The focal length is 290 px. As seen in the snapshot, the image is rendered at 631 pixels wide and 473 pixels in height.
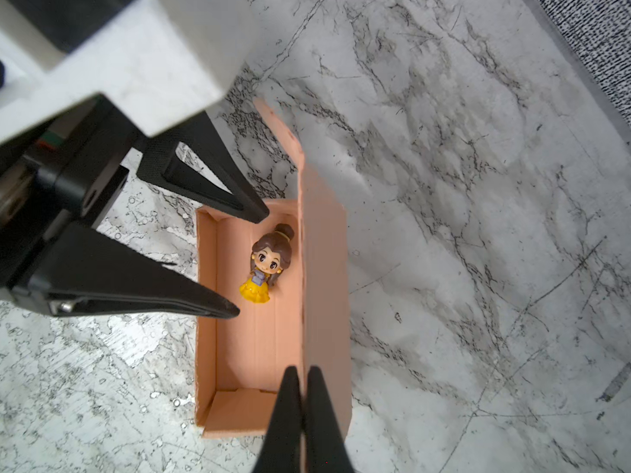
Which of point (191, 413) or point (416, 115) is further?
point (416, 115)

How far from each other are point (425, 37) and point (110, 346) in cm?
38.9

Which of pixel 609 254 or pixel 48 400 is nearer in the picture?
pixel 48 400

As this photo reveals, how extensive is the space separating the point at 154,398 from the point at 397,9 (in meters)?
0.40

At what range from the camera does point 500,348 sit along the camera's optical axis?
270 mm

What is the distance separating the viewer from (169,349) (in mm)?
246

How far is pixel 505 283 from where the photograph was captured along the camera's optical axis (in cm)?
27.3

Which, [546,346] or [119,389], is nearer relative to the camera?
[119,389]

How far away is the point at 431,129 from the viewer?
10.85 inches

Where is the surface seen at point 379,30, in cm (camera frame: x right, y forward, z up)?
(6.2, 27.7, 18.9)

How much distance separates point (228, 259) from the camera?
23.9 centimetres

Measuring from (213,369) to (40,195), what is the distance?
0.590 feet

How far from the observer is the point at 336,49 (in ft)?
0.89

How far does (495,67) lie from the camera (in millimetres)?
285

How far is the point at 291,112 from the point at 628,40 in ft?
1.03

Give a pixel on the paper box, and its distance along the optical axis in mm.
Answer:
(253, 350), 245 mm

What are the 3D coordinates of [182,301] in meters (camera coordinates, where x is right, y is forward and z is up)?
(-0.056, 0.123, -0.025)

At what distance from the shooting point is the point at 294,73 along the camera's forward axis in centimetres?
26.7
